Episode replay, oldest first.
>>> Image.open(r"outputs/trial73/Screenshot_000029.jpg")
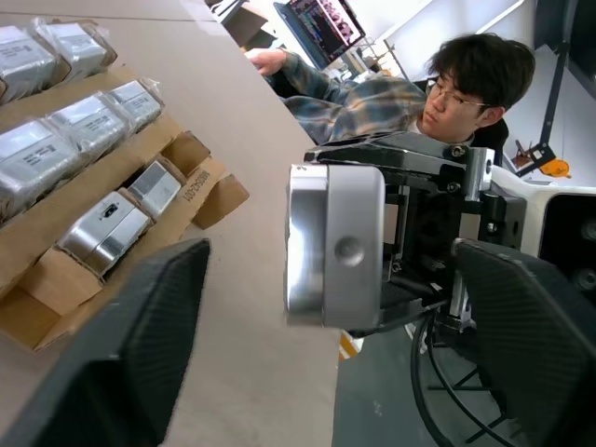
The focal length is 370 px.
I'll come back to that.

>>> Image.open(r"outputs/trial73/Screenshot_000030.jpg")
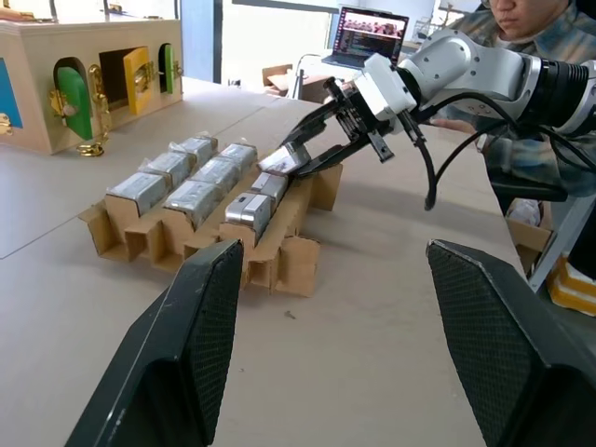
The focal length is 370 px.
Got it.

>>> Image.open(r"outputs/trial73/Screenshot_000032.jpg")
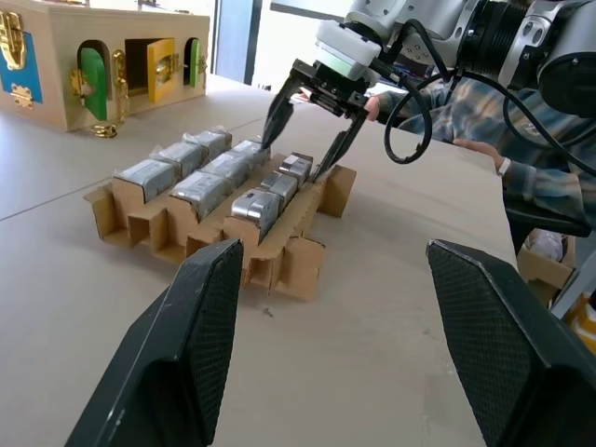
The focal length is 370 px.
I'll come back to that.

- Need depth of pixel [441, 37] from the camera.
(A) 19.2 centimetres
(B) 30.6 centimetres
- B
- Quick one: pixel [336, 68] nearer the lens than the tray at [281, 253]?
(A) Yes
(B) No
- B
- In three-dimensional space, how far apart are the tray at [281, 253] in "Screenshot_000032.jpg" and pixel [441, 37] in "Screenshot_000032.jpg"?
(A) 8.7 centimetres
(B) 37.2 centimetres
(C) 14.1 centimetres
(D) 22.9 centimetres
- D
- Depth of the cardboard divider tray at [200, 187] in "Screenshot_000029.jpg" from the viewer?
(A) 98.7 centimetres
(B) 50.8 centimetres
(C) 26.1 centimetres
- C
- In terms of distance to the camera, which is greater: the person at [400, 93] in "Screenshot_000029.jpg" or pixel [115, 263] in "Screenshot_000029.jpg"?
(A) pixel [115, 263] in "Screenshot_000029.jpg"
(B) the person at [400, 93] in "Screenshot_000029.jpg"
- B
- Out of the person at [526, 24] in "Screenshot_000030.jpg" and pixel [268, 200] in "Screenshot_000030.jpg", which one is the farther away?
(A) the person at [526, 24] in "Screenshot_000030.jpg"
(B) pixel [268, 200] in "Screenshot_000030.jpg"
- A
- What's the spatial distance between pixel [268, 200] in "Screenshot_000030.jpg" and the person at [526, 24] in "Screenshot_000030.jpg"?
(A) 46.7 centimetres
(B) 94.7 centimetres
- B
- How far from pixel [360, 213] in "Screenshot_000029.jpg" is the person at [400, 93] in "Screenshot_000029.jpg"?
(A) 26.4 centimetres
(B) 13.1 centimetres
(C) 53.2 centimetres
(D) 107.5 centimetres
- D
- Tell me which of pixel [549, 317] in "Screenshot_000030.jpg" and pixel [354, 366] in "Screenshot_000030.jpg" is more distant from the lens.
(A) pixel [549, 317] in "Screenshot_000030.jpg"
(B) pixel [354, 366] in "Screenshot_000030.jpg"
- B
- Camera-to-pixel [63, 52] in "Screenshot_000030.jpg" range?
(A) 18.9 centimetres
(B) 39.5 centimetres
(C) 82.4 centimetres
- B
